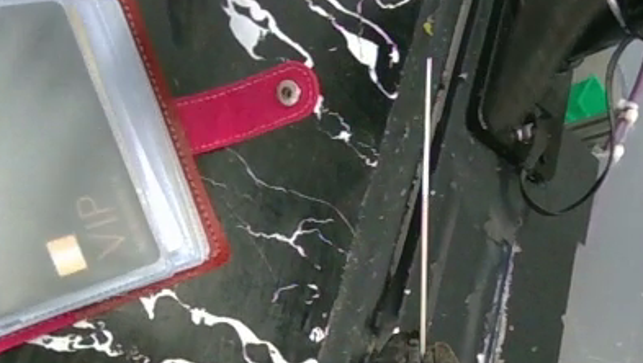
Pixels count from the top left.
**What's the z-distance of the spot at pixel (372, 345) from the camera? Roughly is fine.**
0.31 m

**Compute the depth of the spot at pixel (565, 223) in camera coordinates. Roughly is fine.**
0.41 m

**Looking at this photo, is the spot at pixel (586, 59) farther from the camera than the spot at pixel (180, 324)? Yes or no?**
yes

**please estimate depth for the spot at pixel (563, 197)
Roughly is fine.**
0.42 m

